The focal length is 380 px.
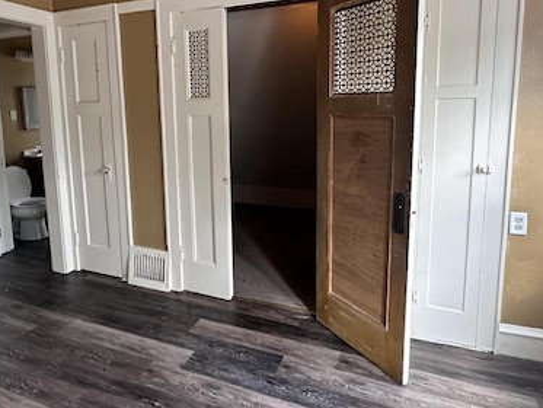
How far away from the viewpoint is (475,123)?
2.09 metres

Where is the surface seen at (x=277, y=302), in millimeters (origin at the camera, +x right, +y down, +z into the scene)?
(24, 683, 2881)

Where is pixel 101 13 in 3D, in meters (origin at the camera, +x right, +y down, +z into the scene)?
(-1.30, -1.45, 2.61)

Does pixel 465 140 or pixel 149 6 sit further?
pixel 149 6

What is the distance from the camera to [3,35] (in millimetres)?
3182

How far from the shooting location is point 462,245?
89.6 inches

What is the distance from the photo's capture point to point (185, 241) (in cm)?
289

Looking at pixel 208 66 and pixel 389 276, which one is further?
pixel 208 66

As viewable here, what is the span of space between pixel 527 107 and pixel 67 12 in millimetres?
3182

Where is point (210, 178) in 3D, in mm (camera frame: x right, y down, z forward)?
(-449, -198, 2685)

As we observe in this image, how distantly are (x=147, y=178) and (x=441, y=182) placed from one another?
2030 mm

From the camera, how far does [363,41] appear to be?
6.44ft

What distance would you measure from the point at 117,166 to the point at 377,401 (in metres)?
2.30

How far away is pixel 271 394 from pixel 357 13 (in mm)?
2003

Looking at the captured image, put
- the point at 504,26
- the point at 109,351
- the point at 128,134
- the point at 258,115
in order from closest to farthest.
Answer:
the point at 504,26 < the point at 109,351 < the point at 128,134 < the point at 258,115

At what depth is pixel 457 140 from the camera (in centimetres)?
214

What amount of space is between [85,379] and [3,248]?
228 centimetres

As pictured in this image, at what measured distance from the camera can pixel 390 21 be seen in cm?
182

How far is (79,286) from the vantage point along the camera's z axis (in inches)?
119

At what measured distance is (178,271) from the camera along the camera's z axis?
2.97m

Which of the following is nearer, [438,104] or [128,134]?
[438,104]

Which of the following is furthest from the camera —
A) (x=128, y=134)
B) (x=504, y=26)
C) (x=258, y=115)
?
(x=258, y=115)

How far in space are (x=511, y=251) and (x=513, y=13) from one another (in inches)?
49.4
